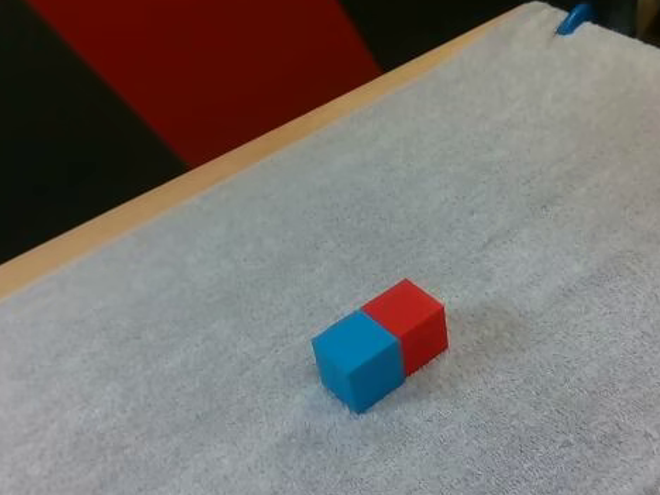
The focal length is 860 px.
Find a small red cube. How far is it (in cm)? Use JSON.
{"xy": [412, 315], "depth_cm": 51.4}
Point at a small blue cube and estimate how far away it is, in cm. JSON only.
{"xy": [358, 357], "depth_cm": 49.4}
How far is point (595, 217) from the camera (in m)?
0.62
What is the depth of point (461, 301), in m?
0.57
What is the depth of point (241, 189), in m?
0.69
